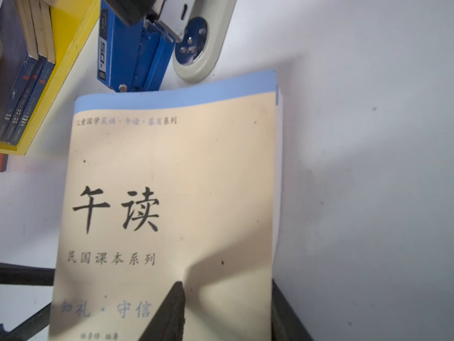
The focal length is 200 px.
**Question:** Hauling the large cream book at (172,206) over to the blue-edged book at (11,62), which side of the large cream book at (172,206) is the trailing side, right or left?
[a] left
[b] right
**Answer:** b

**Question:** If the two objects were actually the same size, which would look smaller in the image, the blue-edged book at (11,62) or the large cream book at (172,206)?
[a] the blue-edged book
[b] the large cream book
**Answer:** a

**Question:** If a crop box centered on the blue-edged book at (11,62) were slid until it was centered on the large cream book at (172,206), would it slide right or left?
[a] right
[b] left
**Answer:** a

**Question:** With only the camera's flash lighting them and equally reflective surfaces, which should I tell someone will look dimmer, the large cream book at (172,206) or the blue-edged book at (11,62)?
[a] the blue-edged book
[b] the large cream book
**Answer:** a

